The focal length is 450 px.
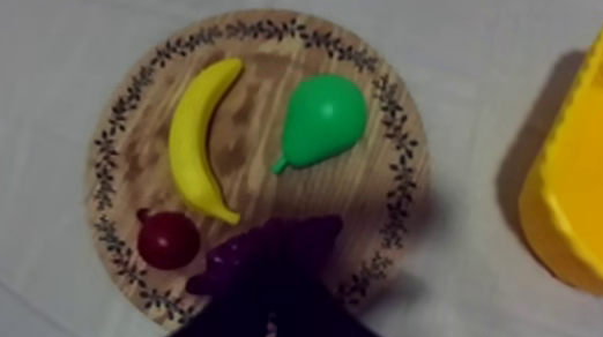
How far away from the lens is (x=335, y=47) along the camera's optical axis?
393mm

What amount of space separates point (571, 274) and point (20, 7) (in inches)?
25.98

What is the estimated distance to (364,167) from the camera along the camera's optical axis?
36.7 cm

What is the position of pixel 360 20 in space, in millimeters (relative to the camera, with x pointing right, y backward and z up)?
(58, -413, 142)

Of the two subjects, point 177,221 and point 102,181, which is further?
point 102,181

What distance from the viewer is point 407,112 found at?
0.37 metres

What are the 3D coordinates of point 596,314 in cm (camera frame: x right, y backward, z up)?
(26.3, -32.3, -13.2)

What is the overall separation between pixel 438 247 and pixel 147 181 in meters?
0.26

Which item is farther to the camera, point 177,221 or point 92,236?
point 92,236

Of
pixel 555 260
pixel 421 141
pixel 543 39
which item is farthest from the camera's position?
pixel 543 39

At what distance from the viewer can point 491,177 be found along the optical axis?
0.36 meters

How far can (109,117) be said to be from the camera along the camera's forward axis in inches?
15.76

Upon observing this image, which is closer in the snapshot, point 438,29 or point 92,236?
point 92,236

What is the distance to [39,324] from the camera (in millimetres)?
367

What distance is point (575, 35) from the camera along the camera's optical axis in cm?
39.2

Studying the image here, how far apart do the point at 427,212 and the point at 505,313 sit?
11.0 cm

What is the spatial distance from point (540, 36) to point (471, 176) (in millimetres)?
171

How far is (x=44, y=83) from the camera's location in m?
0.43

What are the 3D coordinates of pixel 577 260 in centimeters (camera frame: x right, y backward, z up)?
(18.3, -25.3, -6.2)

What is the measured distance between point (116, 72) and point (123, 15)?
0.07m

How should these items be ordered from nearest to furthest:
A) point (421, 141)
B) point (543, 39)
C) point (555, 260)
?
point (555, 260), point (421, 141), point (543, 39)

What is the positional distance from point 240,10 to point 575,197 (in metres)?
0.36

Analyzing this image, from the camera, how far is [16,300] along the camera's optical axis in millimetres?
375
